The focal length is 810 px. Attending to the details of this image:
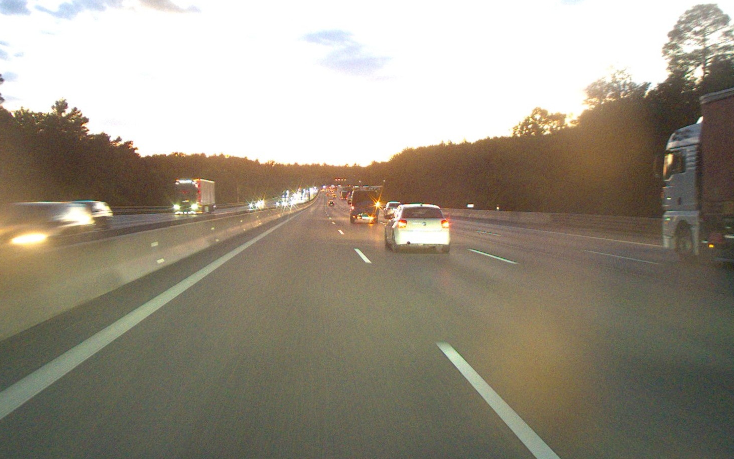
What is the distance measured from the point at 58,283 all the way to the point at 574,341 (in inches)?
264

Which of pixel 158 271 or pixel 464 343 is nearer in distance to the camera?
pixel 464 343

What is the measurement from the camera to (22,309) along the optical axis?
31.1 feet

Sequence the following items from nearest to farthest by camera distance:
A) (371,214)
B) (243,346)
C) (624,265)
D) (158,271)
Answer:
1. (243,346)
2. (158,271)
3. (624,265)
4. (371,214)

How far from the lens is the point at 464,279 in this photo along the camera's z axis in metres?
16.3

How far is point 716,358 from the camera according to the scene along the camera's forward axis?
834 cm

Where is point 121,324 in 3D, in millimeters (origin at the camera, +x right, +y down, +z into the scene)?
(-3014, 1109, 9873)

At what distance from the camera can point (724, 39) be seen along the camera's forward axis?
254ft

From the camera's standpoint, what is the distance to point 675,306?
12319 mm

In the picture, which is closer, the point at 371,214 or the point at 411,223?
the point at 411,223

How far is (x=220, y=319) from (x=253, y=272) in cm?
666

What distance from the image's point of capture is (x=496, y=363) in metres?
7.86

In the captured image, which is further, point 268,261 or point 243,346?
point 268,261

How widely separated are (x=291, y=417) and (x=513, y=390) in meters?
1.97

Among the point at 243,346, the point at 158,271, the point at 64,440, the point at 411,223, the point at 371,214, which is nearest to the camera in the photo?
the point at 64,440

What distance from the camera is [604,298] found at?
13366mm

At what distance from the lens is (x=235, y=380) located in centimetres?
696

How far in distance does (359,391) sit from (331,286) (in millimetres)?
8001

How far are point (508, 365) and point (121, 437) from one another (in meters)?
3.99

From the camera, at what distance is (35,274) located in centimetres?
1003

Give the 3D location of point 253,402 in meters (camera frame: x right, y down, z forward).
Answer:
(-0.86, 1.25, 6.20)

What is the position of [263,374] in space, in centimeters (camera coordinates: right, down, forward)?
(-91, 121, 714)

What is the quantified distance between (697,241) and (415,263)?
732 centimetres
